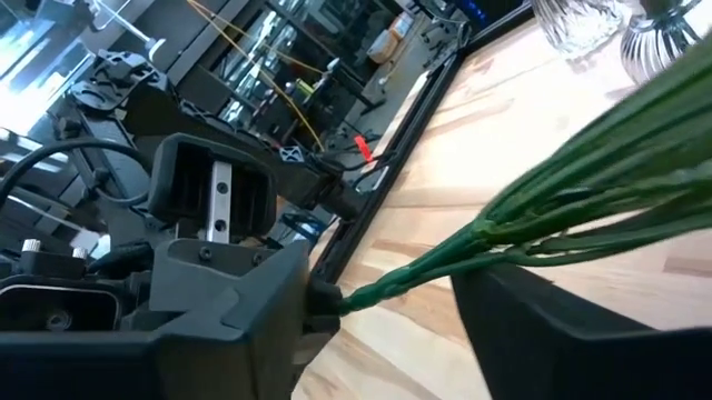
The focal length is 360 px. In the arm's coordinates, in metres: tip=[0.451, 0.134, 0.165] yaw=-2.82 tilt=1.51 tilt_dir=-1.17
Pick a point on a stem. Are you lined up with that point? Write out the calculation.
Stem: pixel (446, 261)
Going straight down, the gripper lands at: (402, 268)
Offset right in the picture ≈ 0.015 m
Offset up in the picture ≈ -0.010 m
Picture right, in the arm's axes = (cos(yaw), sin(yaw)) = (cos(-2.82), sin(-2.82)) = (-0.949, -0.316)
Picture up, in the arm's axes = (-sin(yaw), cos(yaw)) = (0.316, -0.949)
Move = offset right * picture right + offset up * picture up = 0.015 * (-0.949, -0.316) + (-0.010) * (0.316, -0.949) = (-0.017, 0.005) m
Goal = tip + move = (0.451, 0.134) + (-0.017, 0.005) = (0.434, 0.139) m
Distance to move = sqrt((-0.017)^2 + 0.005^2) = 0.018 m
Lined up (within 0.02 m)? 0.018 < 0.02, so yes
